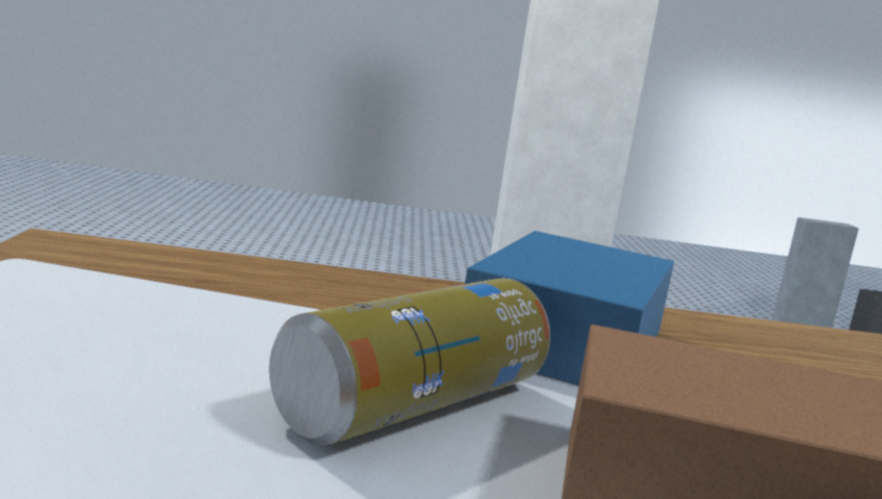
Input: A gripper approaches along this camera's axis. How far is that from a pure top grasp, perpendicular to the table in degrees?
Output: 76
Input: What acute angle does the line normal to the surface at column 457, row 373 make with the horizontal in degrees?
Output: 1
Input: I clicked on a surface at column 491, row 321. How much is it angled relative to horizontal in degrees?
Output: 48
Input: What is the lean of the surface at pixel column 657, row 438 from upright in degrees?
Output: 0
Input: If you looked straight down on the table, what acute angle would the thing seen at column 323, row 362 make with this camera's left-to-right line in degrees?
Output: 47
